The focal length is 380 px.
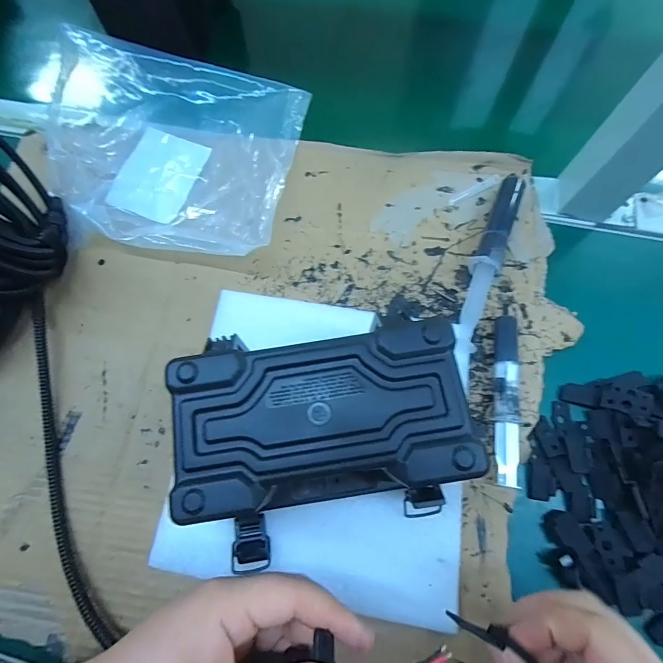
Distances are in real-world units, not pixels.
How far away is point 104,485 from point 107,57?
1.263 feet

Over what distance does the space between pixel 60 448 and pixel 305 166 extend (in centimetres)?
31.0

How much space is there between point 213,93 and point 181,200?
123mm

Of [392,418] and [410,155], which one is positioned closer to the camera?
[392,418]

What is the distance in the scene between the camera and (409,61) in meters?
1.273

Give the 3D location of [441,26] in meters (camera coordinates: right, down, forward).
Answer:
(0.336, -0.941, 1.189)

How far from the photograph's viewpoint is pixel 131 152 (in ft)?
1.154

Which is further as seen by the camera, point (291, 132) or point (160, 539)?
point (291, 132)

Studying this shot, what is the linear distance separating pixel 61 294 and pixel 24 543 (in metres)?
0.190

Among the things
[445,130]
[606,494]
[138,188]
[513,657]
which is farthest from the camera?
[445,130]

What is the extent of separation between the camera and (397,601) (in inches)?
9.50

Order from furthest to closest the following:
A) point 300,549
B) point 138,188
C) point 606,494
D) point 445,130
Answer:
point 445,130 > point 138,188 > point 606,494 > point 300,549

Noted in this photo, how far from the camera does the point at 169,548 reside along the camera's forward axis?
0.250 m

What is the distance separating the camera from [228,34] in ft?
1.496

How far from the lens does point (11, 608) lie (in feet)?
0.816

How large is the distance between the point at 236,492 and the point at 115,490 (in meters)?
0.142

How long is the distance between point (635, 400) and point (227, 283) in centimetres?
31.9

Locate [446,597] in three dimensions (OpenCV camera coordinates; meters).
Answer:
(0.072, 0.167, 0.243)

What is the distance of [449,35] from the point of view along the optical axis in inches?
47.56

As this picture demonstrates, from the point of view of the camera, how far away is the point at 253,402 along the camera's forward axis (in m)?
0.202

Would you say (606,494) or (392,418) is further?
(606,494)

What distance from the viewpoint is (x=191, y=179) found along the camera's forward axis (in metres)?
0.347

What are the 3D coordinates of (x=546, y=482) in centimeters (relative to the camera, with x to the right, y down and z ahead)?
(15.0, 10.6, 27.4)
